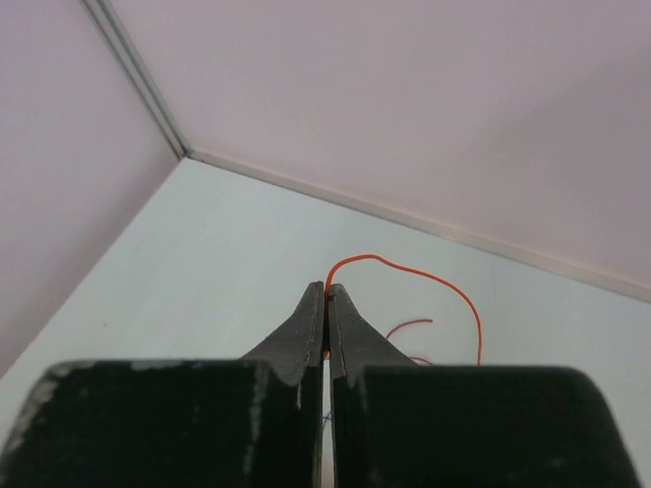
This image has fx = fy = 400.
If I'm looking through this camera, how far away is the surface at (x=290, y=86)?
60.3 centimeters
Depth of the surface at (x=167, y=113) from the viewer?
80.4 centimeters
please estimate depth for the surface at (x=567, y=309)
61.0 centimeters
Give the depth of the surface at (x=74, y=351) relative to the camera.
66.1 centimeters
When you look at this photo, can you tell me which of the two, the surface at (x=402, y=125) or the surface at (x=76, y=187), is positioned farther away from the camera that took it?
The surface at (x=76, y=187)
